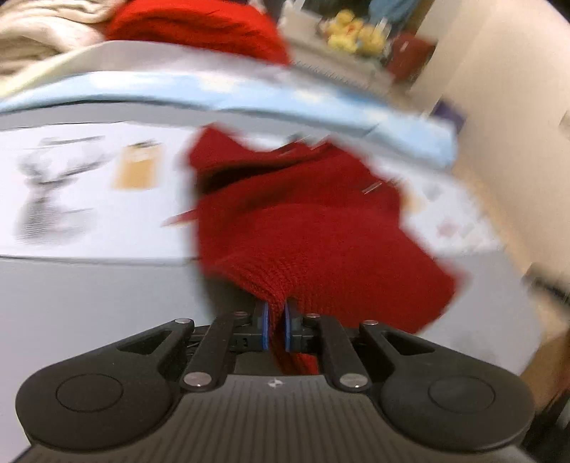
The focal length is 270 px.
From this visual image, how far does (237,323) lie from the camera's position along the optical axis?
4.07 inches

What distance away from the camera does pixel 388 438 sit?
0.04 meters

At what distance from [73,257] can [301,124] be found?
2.006 feet

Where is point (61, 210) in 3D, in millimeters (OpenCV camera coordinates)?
(-316, -40, 287)

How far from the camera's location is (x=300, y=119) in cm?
68.1

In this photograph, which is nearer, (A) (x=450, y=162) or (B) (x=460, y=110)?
(A) (x=450, y=162)

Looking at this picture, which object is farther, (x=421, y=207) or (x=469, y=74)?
(x=469, y=74)

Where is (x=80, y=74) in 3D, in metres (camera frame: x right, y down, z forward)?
(-0.524, -0.431, 0.445)

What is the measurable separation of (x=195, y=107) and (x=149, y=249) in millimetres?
412

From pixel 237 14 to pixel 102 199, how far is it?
0.63 m

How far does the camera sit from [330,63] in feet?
3.87

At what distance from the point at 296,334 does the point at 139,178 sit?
1.241 feet

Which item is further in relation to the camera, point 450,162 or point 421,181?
point 450,162

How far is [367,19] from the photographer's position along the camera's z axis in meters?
1.39

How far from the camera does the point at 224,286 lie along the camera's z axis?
32.1cm

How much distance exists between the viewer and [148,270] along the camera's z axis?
0.971ft

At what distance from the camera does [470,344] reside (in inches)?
15.45
